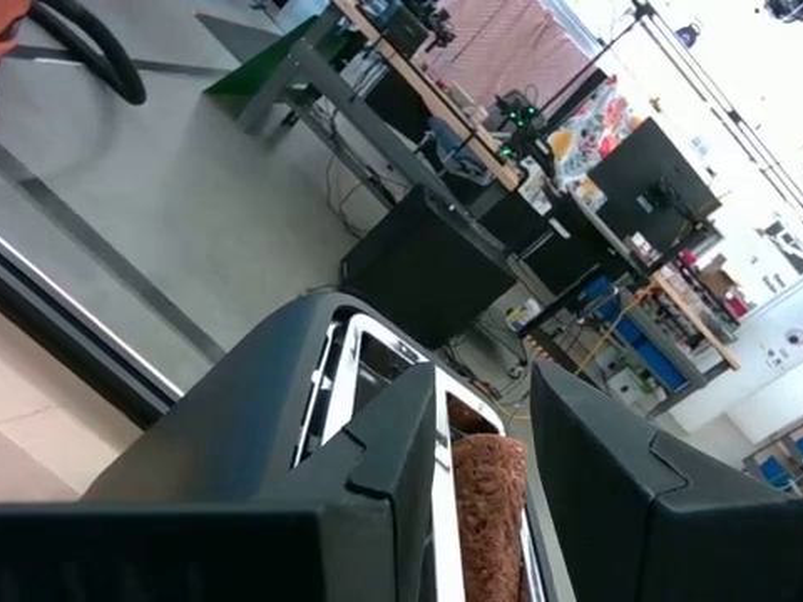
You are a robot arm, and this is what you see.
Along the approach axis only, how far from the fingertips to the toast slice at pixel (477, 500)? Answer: 2.5in.
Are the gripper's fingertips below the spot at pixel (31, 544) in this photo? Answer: No.
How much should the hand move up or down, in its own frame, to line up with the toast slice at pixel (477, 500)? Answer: 3.3in down.
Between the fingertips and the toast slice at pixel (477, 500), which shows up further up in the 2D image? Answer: The fingertips.
